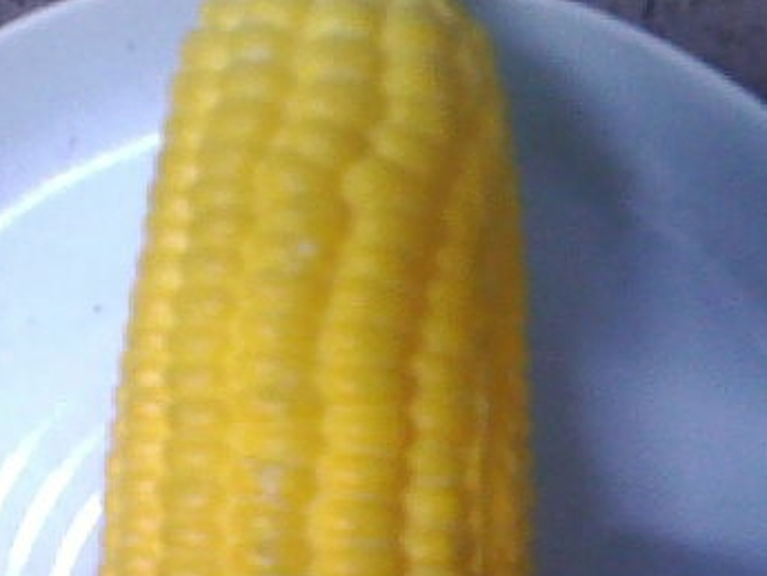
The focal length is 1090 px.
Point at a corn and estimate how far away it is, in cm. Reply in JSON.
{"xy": [314, 552], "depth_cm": 9.6}
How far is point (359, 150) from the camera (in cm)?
10.5
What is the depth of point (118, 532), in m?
0.105
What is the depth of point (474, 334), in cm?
10.6
